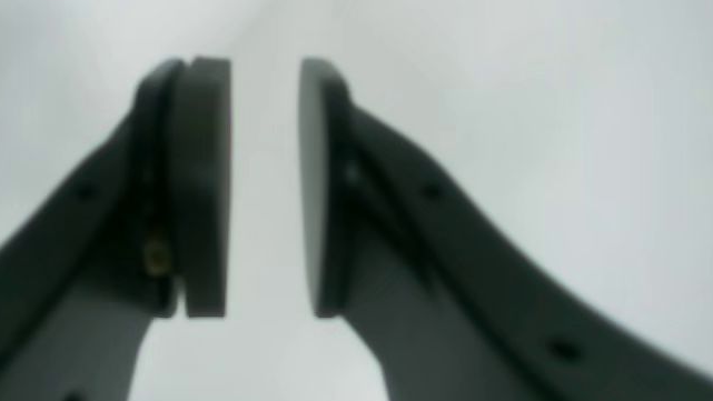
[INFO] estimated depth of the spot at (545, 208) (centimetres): 29.7
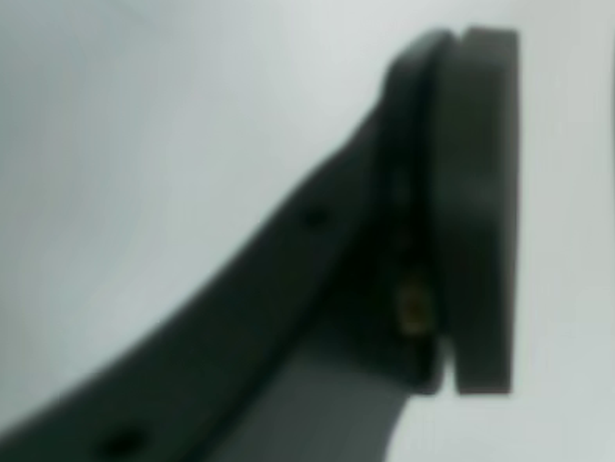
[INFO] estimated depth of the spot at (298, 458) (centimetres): 7.7
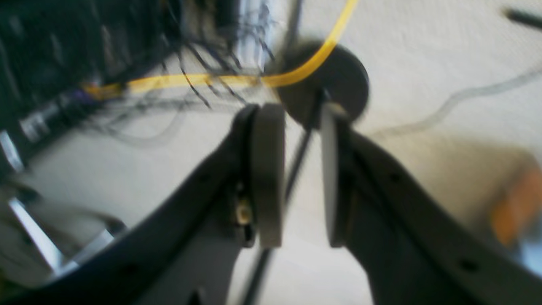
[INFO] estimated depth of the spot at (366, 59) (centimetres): 68.7
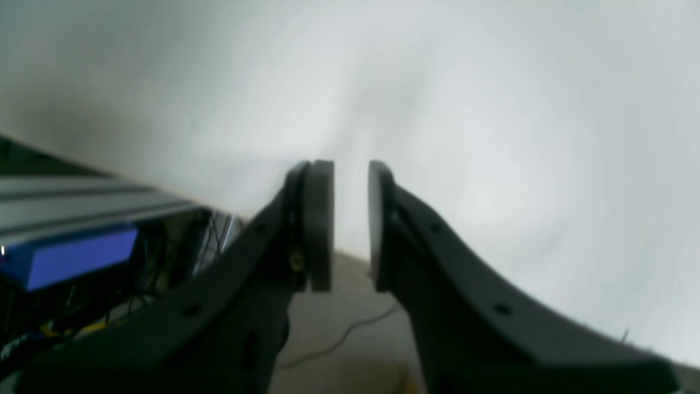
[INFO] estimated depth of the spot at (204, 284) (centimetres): 6.4
